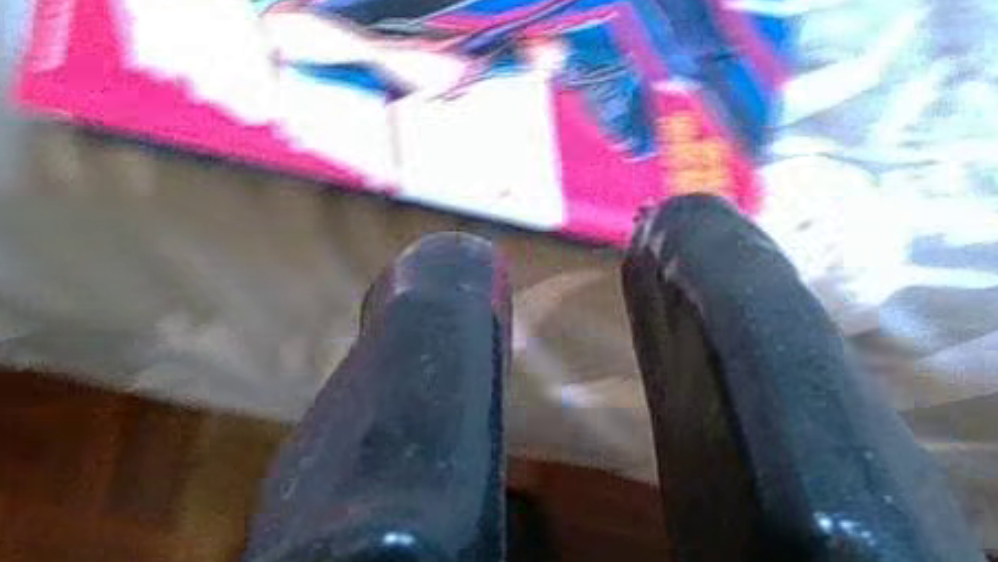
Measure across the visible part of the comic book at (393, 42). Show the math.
Actual span ≈ 21.1 cm
Edge pixels: (27, 42), (796, 42)
Span in the image = 796 - 27 = 769 px
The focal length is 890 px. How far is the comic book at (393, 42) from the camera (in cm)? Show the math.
Depth = focal length * actual span / span in the image = 890 * 21.1 / 769 = 24.4 cm
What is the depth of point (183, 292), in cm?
28.0
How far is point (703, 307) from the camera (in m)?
0.074
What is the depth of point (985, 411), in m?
0.268
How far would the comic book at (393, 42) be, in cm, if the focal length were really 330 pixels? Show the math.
Depth = focal length * actual span / span in the image = 330 * 21.1 / 769 = 9.1 cm
